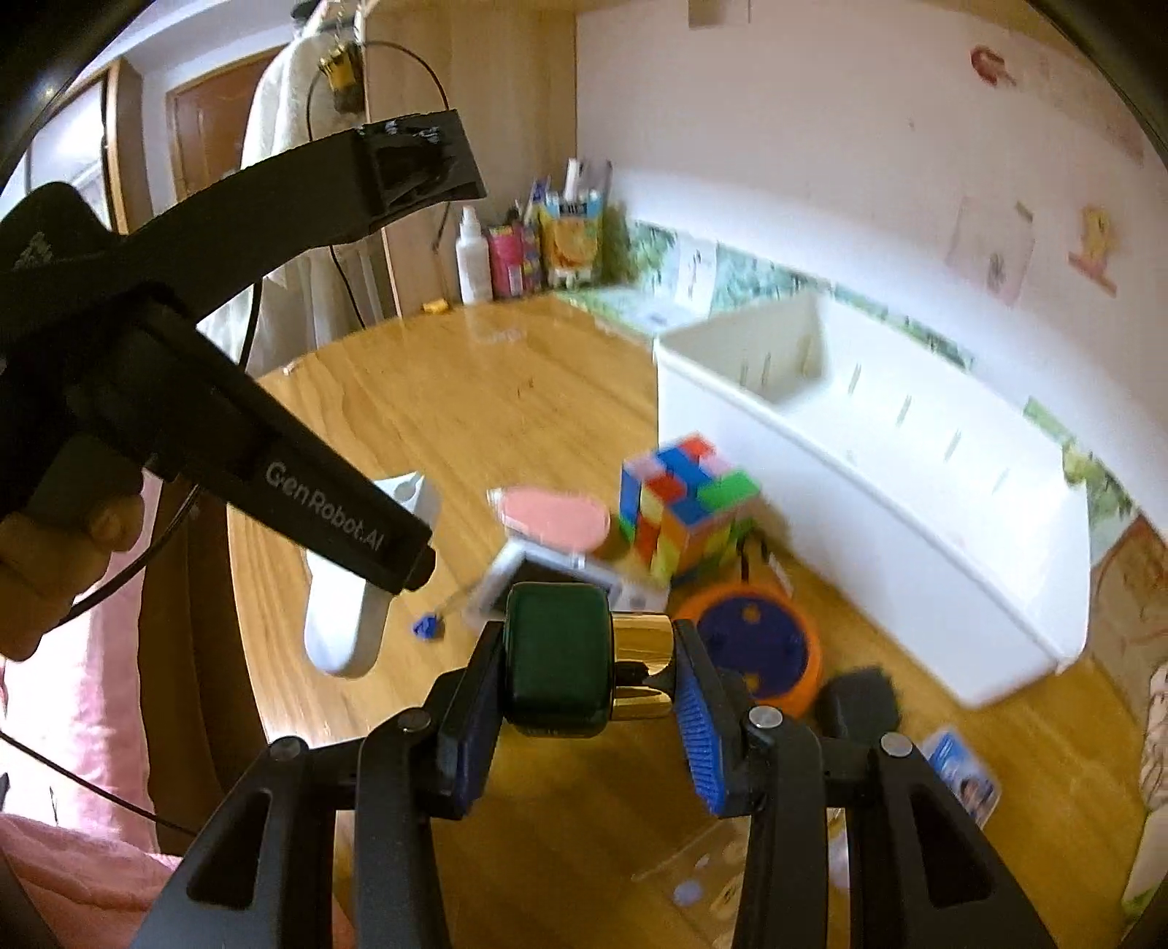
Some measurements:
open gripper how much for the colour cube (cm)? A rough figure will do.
The span of the colour cube from edge to edge is 8 centimetres.

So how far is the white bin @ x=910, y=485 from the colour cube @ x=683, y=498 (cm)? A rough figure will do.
As the crow flies, the white bin @ x=910, y=485 to the colour cube @ x=683, y=498 is 23 centimetres.

